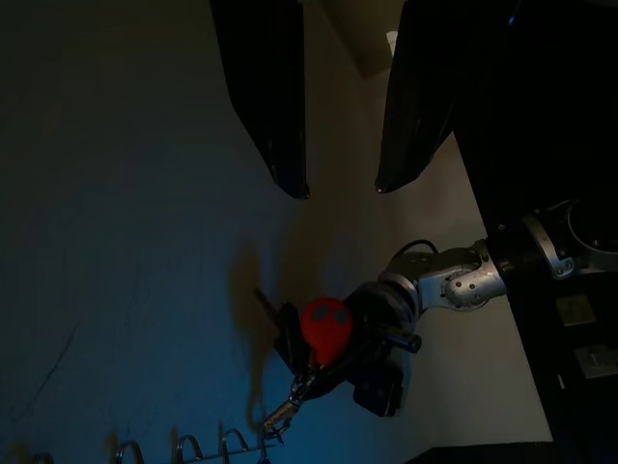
* **the red tag physical width (m):** 0.038
* **the red tag distance to camera (m):** 0.274
